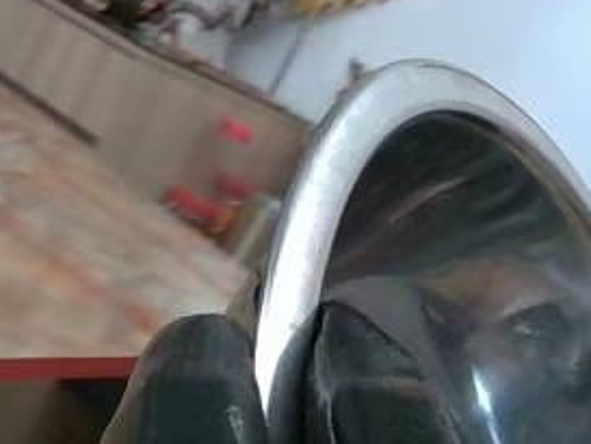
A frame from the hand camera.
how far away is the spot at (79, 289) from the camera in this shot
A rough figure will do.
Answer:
0.73 metres
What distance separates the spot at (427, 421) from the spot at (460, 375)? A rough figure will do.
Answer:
0.12 metres
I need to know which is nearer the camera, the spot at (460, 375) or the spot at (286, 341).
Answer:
The spot at (286, 341)
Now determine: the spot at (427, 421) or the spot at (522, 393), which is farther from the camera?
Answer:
The spot at (522, 393)
